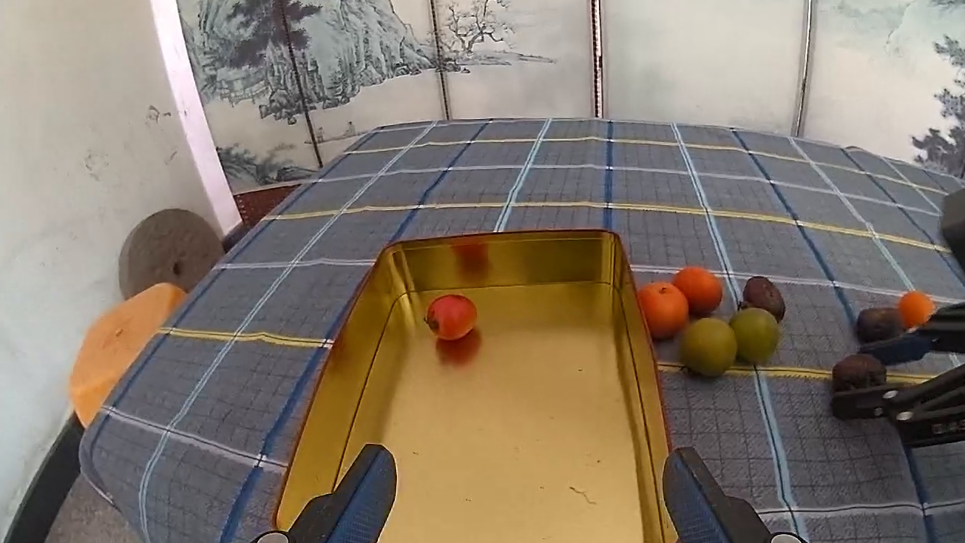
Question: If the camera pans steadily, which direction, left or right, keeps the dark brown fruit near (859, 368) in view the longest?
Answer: right

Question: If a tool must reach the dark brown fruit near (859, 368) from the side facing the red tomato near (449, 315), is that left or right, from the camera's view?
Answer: left

